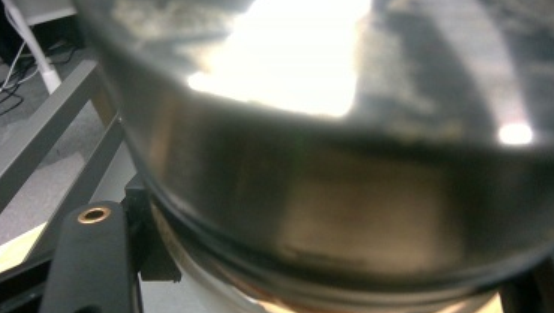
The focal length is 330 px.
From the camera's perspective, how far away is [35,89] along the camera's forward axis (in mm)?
2026

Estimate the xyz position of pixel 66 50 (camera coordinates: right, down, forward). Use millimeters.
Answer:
(-1602, -811, 2424)

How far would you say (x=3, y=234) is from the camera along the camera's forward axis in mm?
1420

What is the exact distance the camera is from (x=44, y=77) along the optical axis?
2.036 m

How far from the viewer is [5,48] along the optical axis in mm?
2141

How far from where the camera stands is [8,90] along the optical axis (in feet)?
6.576

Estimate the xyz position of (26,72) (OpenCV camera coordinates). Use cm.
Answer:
(-170.2, -57.0, 216.0)

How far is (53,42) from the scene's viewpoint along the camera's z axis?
242.5 centimetres

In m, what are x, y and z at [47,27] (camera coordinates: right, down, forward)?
(-1.717, -0.963, 2.371)

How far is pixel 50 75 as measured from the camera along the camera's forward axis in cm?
203.9

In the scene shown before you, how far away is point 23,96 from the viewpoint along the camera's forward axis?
6.435 feet

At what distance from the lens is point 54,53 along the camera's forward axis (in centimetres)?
238.2
